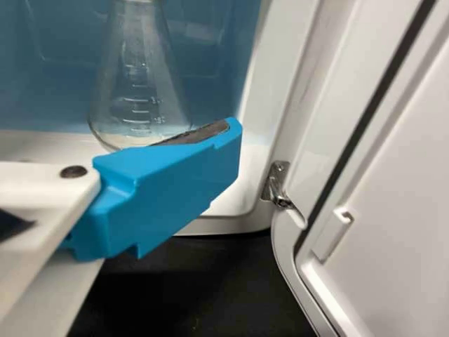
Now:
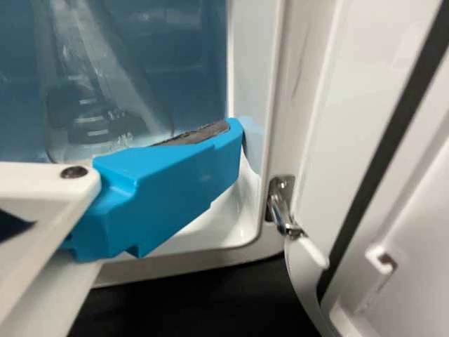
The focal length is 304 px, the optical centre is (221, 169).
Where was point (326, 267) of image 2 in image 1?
[304, 227]
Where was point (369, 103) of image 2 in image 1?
[349, 108]
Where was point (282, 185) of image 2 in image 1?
[279, 169]
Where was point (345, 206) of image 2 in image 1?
[325, 178]
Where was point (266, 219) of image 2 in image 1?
[261, 197]
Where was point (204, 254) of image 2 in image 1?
[208, 219]
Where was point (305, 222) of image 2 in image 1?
[294, 195]
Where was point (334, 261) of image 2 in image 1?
[310, 223]
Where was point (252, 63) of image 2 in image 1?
[273, 77]
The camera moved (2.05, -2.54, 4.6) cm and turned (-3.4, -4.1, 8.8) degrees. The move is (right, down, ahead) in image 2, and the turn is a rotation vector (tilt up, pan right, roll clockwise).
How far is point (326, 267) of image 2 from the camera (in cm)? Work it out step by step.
In image 1: (304, 227)
Lens distortion: small
Without the rotation = (304, 227) rotated by (3.4, 4.1, -8.8) degrees = (334, 194)
Parallax in y = 194 - 267 = -73 px
Pixels from centre = 194 - 169 = 25 px
Depth = (focal length * move down - pixels from centre * move ahead) / parallax = (304 * (-2.54) - 25 * 4.6) / (-73) = (-772.16 - 115) / (-73) = -887.16 / (-73) = 12.2 cm
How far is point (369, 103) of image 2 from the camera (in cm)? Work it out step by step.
In image 1: (349, 108)
Lens distortion: small
Without the rotation = (349, 108) rotated by (3.4, 4.1, -8.8) degrees = (365, 65)
Parallax in y = 65 - 103 = -38 px
Pixels from centre = 65 - 169 = -104 px
Depth = (focal length * move down - pixels from centre * move ahead) / parallax = (304 * (-2.54) - (-104) * 4.6) / (-38) = (-772.16 - (-478.4)) / (-38) = -293.76 / (-38) = 7.7 cm
